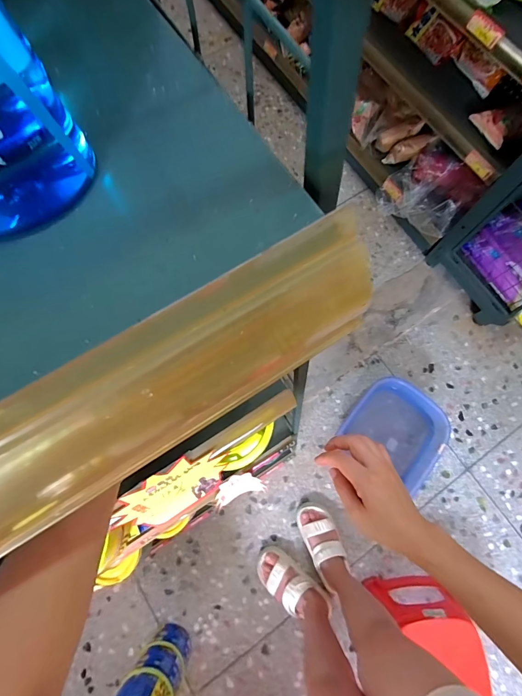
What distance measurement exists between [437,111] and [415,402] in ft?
3.01

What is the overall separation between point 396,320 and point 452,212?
41.0 centimetres

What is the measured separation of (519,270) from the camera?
1.10 m

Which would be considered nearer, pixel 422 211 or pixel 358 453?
pixel 358 453

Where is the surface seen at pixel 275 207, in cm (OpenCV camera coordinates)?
(0.5, -4.7, 11.2)

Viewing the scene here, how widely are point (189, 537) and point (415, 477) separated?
754 mm

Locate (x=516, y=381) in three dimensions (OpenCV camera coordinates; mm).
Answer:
(935, 109, 1297)

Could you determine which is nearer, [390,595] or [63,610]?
[63,610]

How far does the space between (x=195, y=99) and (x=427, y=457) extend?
131.1 cm

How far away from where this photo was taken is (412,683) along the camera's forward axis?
0.61 metres

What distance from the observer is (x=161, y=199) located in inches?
4.52

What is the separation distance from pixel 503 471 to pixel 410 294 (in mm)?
681

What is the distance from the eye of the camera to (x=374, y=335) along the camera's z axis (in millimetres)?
1305

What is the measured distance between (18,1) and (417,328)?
4.513 ft

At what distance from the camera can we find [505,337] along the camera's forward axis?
1.33 m

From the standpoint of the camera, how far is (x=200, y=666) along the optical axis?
3.554 ft

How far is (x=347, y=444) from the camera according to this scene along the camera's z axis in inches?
17.28

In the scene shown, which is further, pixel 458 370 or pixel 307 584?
pixel 458 370

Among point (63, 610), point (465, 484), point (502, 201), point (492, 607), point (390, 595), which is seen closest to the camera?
point (63, 610)

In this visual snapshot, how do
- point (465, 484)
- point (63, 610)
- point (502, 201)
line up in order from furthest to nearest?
point (465, 484) → point (502, 201) → point (63, 610)

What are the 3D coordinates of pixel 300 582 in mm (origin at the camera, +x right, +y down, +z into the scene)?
(120, 671, 1095)

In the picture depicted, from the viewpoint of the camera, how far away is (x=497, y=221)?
112.9 centimetres

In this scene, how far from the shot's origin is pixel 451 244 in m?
1.21
